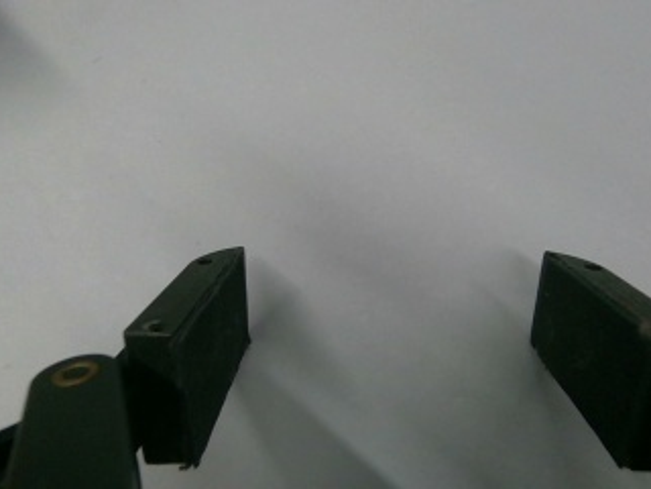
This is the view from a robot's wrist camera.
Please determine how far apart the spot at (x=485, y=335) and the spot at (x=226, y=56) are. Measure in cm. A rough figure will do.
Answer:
12 cm
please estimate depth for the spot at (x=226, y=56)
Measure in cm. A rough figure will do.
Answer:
15 cm
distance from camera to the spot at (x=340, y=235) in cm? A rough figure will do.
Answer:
12 cm
